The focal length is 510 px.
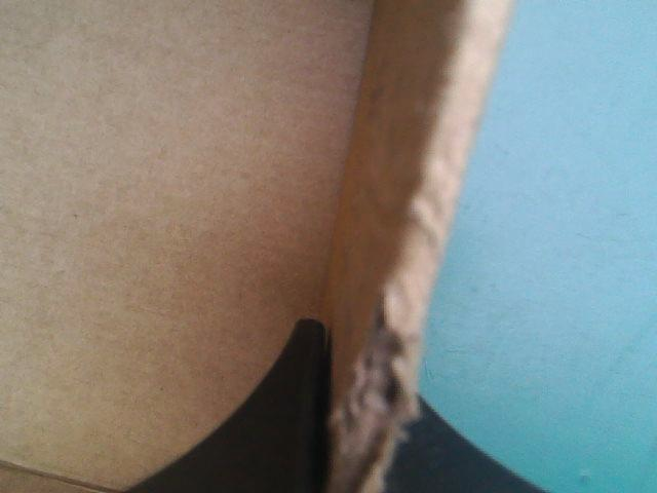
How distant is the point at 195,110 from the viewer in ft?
0.618

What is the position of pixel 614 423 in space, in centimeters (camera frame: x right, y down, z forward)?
(11.2, 7.9, 20.0)

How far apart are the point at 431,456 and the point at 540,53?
0.535ft

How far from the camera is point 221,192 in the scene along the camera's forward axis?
19.1cm

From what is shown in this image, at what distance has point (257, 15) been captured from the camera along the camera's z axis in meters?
0.184

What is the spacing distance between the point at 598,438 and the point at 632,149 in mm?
112

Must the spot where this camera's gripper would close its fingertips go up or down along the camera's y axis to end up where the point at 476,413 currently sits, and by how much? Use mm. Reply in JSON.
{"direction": "down", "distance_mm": 43}

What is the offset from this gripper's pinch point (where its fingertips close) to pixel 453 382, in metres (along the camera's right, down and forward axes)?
(0.048, 0.031, 0.079)

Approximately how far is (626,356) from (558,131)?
0.297 ft

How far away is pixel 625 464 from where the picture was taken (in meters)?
0.202

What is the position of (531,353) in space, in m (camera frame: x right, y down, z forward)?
(0.079, 0.051, 0.198)

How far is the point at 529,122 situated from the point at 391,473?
158 millimetres

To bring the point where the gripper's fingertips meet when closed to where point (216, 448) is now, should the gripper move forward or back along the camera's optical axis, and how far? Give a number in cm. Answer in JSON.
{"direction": "back", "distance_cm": 5.4}

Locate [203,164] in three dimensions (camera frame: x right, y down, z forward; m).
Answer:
(-0.046, -0.022, 0.191)

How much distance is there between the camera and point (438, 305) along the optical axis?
198 mm

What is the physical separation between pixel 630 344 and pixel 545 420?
0.044 meters

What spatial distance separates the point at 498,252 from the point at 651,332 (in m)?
0.066

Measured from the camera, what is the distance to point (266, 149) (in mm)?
189

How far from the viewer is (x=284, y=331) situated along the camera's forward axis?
0.643ft

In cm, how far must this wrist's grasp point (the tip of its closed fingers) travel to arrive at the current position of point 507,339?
10.3

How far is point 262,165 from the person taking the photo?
0.190 meters

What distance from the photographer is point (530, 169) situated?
0.191m
